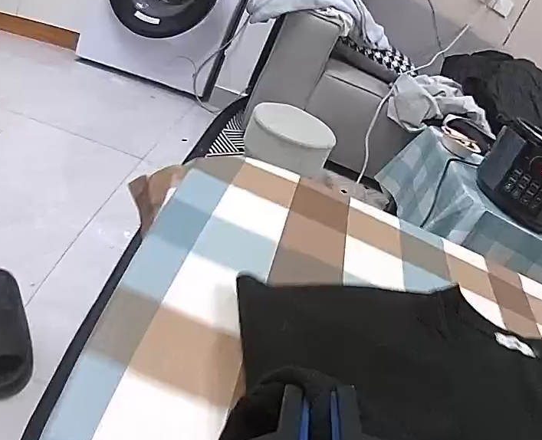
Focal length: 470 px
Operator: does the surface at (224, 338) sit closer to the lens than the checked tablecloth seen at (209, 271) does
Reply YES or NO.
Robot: YES.
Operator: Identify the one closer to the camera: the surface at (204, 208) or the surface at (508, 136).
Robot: The surface at (204, 208).
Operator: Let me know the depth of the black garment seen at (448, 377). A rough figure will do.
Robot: 16 inches.
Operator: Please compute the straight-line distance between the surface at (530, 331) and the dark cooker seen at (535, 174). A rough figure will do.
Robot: 29 inches.
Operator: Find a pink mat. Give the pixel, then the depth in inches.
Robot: I can't find the pink mat in this picture.
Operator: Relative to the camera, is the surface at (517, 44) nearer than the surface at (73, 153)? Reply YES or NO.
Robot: NO.
